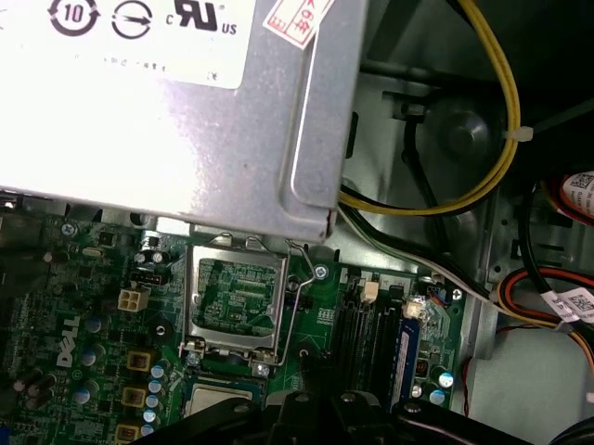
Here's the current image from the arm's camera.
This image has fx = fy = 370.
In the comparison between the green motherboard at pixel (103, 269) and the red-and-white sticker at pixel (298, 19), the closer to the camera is the red-and-white sticker.
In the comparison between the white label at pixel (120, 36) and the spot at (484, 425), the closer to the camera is the white label at pixel (120, 36).
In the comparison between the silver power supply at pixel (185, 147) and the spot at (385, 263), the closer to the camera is the silver power supply at pixel (185, 147).
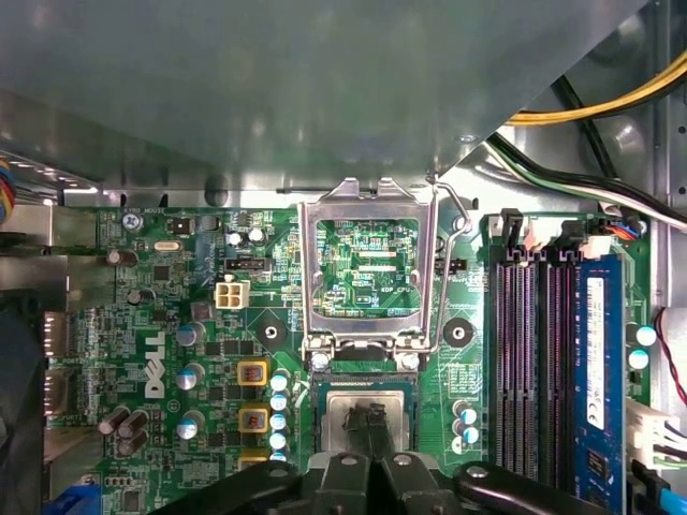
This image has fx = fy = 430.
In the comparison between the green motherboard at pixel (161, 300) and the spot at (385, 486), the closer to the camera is the spot at (385, 486).
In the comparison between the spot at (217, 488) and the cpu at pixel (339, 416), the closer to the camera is the spot at (217, 488).
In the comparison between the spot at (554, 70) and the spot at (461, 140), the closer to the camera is the spot at (554, 70).
